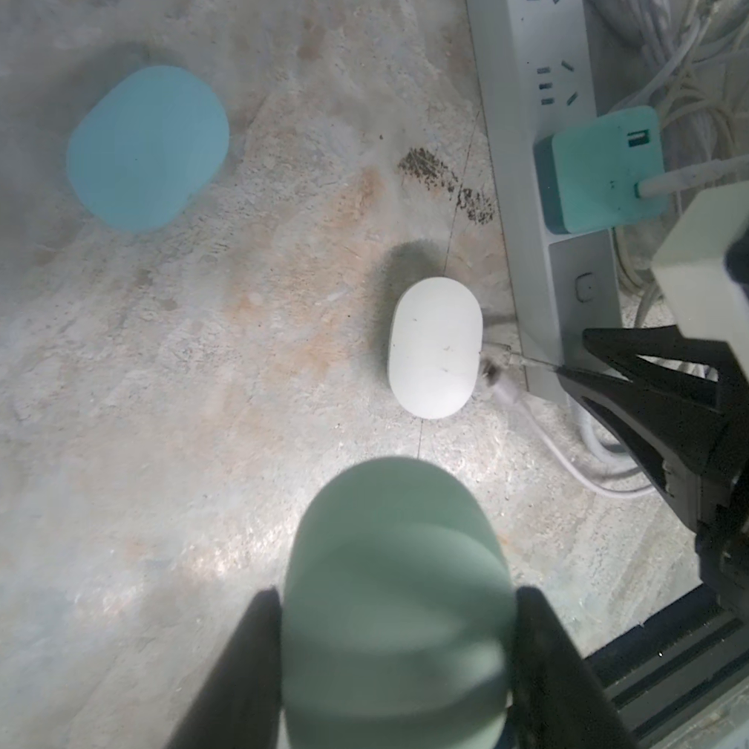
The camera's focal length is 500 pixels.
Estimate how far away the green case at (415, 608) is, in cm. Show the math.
Real size ≈ 3.9 cm
Opposite edges: (282, 607), (516, 610)
Size in pixels = √((516 − 282)² + (610 − 607)²) = 234 px
Distance = focal length × real size / size in pixels = 500 × 3.9 / 234 = 8.3 cm
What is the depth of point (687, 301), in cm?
12.6
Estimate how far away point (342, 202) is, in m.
0.23
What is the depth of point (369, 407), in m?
0.24
